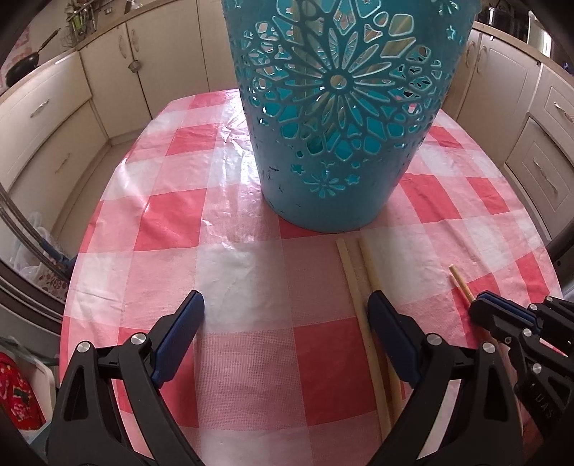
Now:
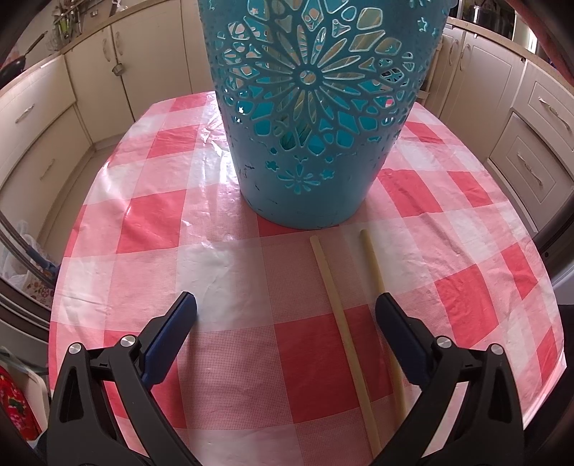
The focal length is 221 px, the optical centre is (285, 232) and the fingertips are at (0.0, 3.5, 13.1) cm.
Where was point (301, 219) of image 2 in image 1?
[323, 222]
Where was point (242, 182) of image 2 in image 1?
[265, 183]
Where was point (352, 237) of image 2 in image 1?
[373, 242]
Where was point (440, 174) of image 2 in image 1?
[459, 180]
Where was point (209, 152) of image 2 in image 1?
[230, 151]
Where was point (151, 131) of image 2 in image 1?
[169, 128]
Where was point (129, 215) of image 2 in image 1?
[147, 212]
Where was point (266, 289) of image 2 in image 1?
[286, 291]
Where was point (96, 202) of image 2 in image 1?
[113, 198]
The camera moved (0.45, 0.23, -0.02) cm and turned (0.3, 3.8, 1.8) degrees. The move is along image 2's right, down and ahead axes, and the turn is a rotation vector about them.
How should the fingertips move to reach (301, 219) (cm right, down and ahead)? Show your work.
Match in image 1: (323, 222)
Lens distortion: small
With the camera's turn undone = (323, 222) rotated by (-0.3, -3.8, -1.8) degrees = (308, 222)
Disparity in x = 308 - 301 = 7 px, too small to triangulate
Depth by eye ≈ 13.7 cm
Right of the camera = (x - centre x) * depth / focal length = (301 - 285) * 13.7 / 221 = 1.0 cm
Down from the camera = (y - centre y) * depth / focal length = (219 - 232) * 13.7 / 221 = -0.8 cm
Offset = (right, down, depth) - fingertips = (1.0, -0.8, 13.7) - (0.0, 3.5, 13.1) = (1.0, -4.3, 0.6) cm
Between the fingers? no
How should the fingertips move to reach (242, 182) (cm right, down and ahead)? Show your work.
Match in image 1: (265, 183)
Lens distortion: small
With the camera's turn undone = (265, 183) rotated by (-0.3, -3.8, -1.8) degrees = (249, 185)
Disparity in x = 249 - 242 = 7 px, too small to triangulate
Depth by eye ≈ 13.7 cm
Right of the camera = (x - centre x) * depth / focal length = (242 - 285) * 13.7 / 221 = -2.7 cm
Down from the camera = (y - centre y) * depth / focal length = (182 - 232) * 13.7 / 221 = -3.1 cm
Offset = (right, down, depth) - fingertips = (-2.7, -3.1, 13.7) - (0.0, 3.5, 13.1) = (-2.7, -6.6, 0.6) cm
Between the fingers? no
